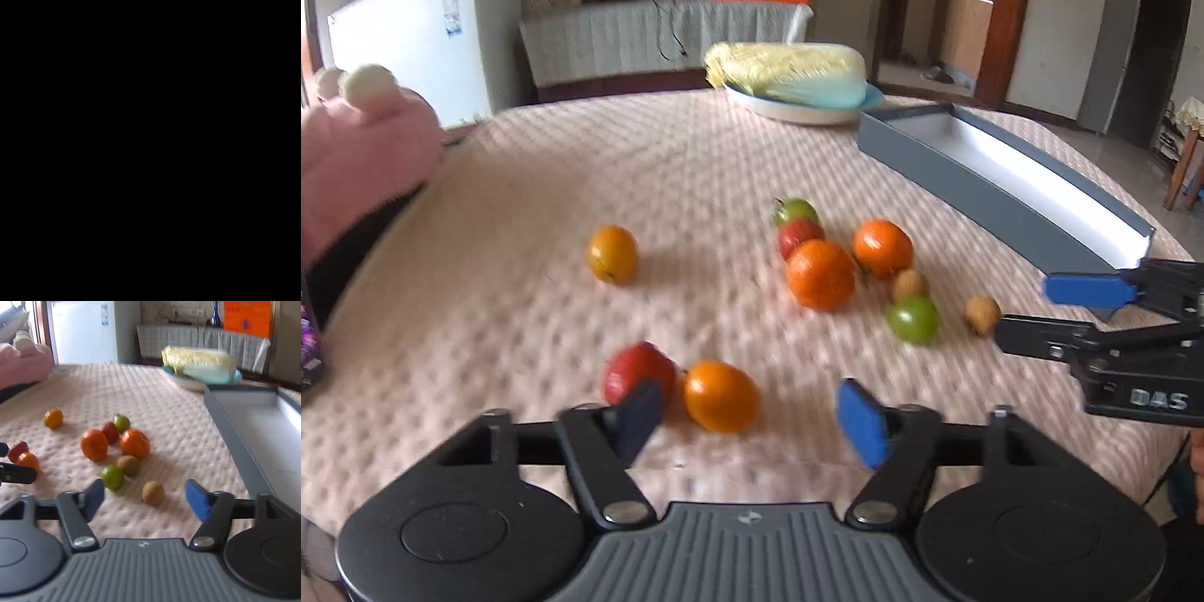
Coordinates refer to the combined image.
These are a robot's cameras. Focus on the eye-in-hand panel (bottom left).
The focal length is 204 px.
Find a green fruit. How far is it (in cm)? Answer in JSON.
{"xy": [112, 477], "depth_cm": 21.0}
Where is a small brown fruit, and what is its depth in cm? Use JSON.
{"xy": [153, 492], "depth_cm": 19.3}
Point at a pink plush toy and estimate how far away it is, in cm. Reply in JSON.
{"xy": [4, 366], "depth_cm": 43.8}
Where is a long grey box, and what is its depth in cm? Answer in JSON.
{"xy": [232, 440], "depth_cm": 24.7}
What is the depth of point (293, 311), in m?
1.30
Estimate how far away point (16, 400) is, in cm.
45.5
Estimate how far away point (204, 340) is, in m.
1.57
